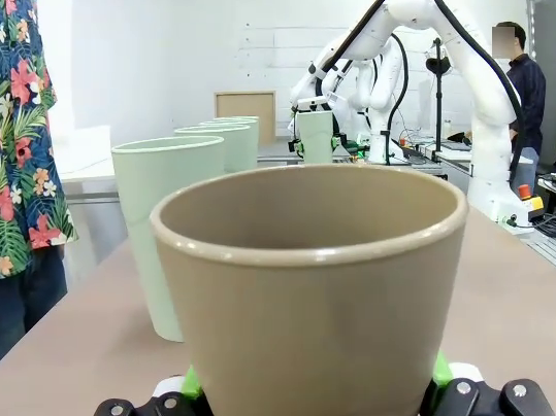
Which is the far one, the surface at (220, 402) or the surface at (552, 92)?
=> the surface at (552, 92)
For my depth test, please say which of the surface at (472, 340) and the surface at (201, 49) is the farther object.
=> the surface at (201, 49)
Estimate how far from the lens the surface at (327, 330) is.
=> ~2.4 inches
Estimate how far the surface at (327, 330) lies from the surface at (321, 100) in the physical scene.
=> ~39.1 inches
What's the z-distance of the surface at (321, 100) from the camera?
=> ~39.2 inches
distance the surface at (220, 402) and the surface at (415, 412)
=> ~2.1 inches
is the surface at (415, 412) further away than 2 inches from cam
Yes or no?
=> yes
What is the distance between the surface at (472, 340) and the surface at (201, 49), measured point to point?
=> ~149.1 inches
